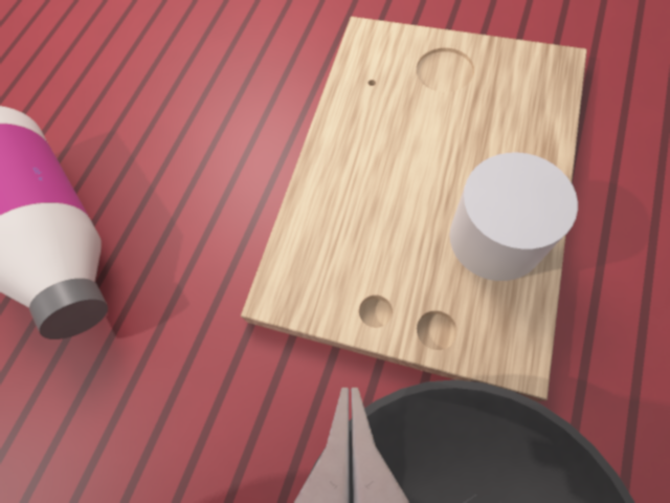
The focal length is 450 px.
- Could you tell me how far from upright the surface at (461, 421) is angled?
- 41°
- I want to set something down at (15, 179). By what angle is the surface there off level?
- 29°
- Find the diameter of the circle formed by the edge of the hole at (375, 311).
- 0.016 meters
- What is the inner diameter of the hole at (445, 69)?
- 0.034 meters
